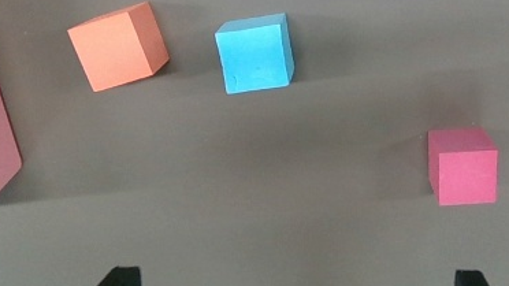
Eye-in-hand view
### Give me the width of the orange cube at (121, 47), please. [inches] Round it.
~3 in.

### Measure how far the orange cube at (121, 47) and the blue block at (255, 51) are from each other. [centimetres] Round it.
~12 cm.

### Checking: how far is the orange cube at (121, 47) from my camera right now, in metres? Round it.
~0.48 m.

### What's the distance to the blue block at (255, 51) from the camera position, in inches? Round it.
~19 in.

